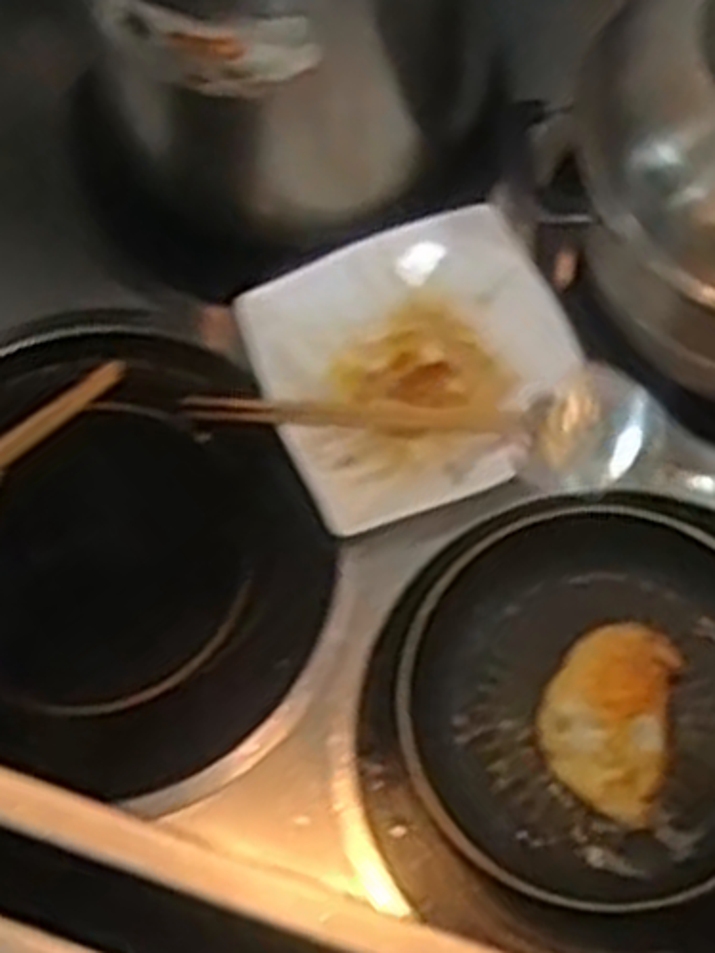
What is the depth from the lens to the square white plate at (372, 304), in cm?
99.3
